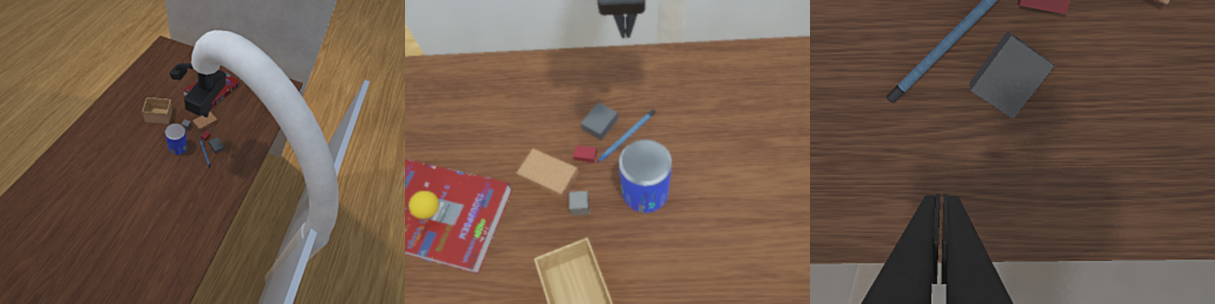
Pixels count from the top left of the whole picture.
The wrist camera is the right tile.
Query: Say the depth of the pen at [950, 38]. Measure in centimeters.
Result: 35.4 cm.
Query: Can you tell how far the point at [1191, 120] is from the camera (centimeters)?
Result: 42.1 cm.
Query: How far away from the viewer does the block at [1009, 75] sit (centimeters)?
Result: 35.8 cm.
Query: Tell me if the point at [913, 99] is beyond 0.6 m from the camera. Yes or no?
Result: No.
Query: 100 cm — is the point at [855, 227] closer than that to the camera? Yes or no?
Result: Yes.
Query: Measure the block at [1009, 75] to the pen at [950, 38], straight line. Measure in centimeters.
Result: 5.4 cm.
